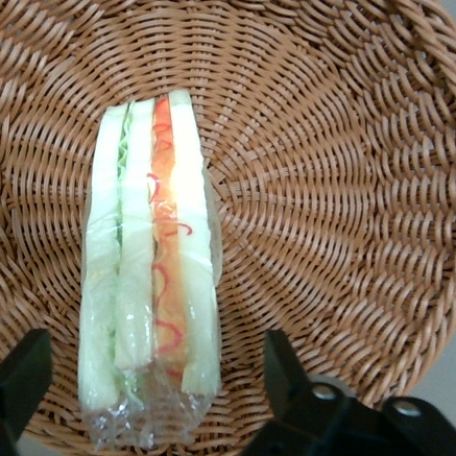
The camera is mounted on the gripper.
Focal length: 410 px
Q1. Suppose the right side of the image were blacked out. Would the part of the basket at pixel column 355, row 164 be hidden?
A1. Yes.

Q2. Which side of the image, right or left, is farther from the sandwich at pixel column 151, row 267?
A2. Right.

